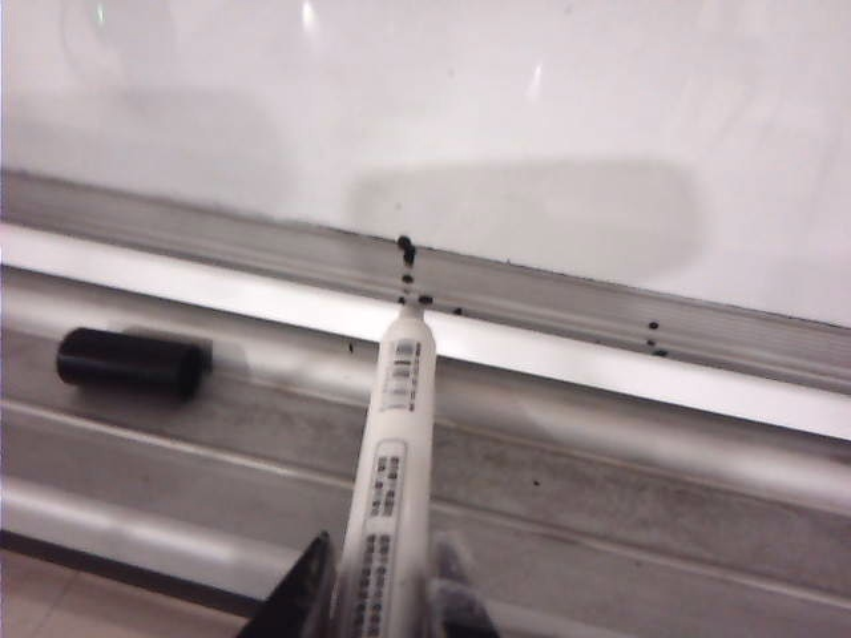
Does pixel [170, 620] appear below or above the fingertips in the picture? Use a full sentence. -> In the picture, pixel [170, 620] is below the fingertips.
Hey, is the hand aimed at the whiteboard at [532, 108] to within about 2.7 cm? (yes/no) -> No
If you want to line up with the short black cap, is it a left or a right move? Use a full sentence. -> With respect to the fingers, the short black cap is located on the left.
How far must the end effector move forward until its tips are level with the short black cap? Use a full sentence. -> The forward offset of the short black cap from the gripper's fingertips along the tool axis is 6.3 cm.
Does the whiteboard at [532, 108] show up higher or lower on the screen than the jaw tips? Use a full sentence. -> The whiteboard at [532, 108] is higher in the photo.
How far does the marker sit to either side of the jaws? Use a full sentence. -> The left/right displacement of the marker relative to the tool tip is 0.1 cm right.
